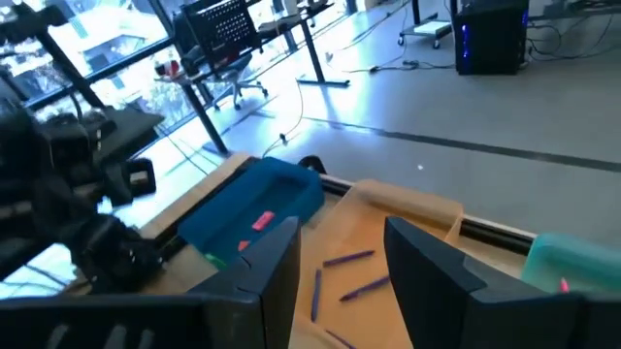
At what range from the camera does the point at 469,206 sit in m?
1.71

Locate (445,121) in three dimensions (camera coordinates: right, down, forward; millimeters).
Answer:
(991, -415, 2415)

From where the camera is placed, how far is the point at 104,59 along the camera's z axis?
10.859 feet

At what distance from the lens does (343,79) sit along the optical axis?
365.0cm

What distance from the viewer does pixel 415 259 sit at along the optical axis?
0.08 meters

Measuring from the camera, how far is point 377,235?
0.55 meters

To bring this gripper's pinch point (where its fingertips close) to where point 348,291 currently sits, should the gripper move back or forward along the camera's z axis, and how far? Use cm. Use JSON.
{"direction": "forward", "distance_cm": 36.9}

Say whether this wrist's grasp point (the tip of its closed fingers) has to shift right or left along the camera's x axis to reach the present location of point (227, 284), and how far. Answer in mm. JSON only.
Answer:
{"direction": "left", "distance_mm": 28}

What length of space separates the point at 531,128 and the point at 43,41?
8.565 feet

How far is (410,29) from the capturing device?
3919 mm

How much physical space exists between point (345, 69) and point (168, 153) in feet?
7.49

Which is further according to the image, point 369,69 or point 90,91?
point 369,69

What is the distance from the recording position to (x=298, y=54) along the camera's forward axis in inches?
173.71

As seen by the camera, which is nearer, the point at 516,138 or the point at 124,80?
the point at 516,138

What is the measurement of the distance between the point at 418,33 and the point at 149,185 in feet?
13.16

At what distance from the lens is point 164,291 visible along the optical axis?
59.1 cm

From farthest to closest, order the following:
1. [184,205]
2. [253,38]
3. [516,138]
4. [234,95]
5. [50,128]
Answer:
1. [234,95]
2. [253,38]
3. [516,138]
4. [184,205]
5. [50,128]

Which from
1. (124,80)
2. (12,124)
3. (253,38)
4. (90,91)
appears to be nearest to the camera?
(12,124)

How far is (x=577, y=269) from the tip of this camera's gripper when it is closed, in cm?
43.2

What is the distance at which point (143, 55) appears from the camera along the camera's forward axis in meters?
3.46

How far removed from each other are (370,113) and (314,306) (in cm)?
254.5

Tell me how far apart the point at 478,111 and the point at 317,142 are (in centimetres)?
128.6

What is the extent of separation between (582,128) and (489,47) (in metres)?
1.08

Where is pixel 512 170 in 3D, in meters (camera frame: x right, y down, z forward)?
(1.144, -0.032, 1.826)

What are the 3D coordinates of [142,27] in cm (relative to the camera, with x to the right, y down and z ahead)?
(-194.4, -164.7, 346.6)

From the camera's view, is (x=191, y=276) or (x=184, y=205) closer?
(x=191, y=276)

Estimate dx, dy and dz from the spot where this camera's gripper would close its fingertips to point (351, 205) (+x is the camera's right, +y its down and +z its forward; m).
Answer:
(0.052, 0.035, 0.462)
